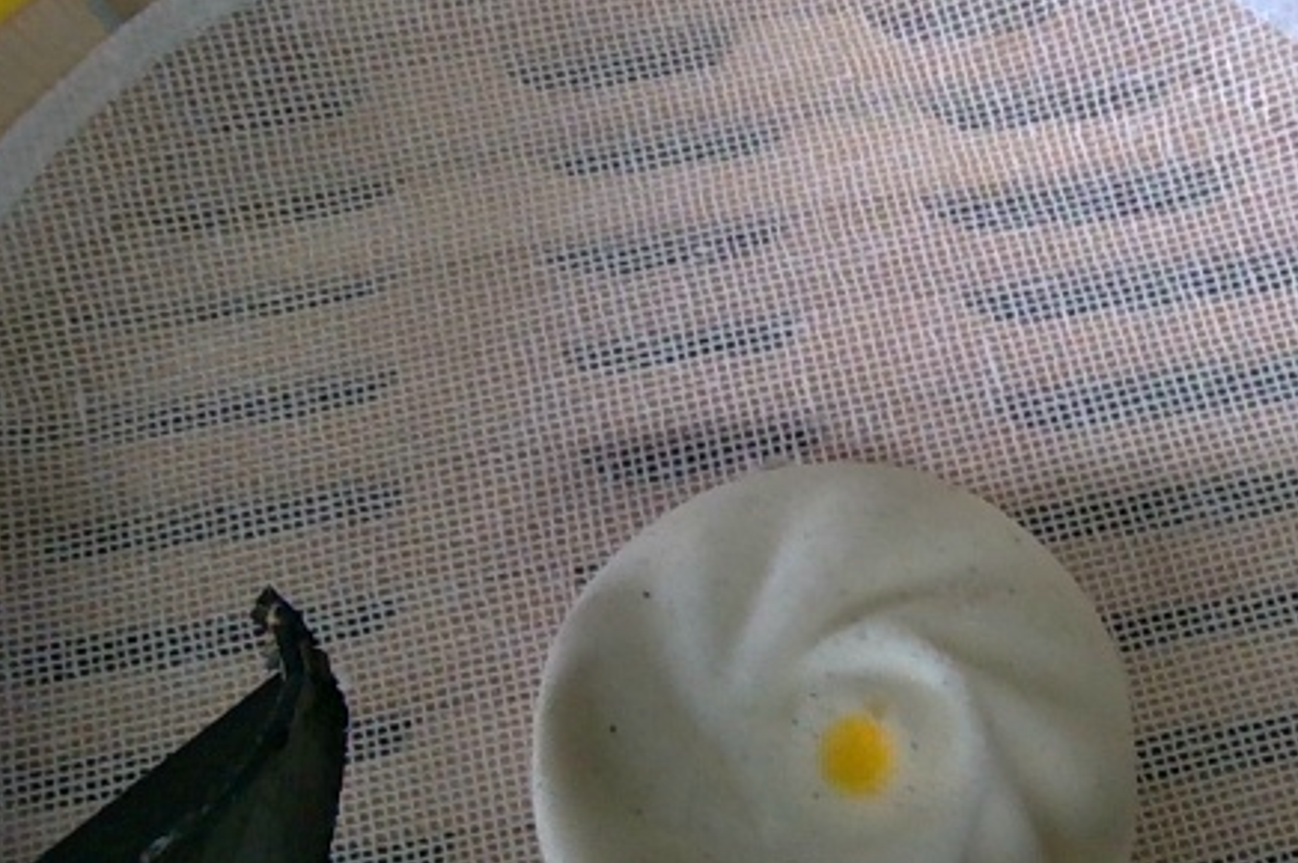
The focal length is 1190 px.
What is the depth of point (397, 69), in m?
0.146
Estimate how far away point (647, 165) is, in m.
0.149
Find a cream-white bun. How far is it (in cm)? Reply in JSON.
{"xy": [835, 772], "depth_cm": 9.2}
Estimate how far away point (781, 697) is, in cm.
9.5
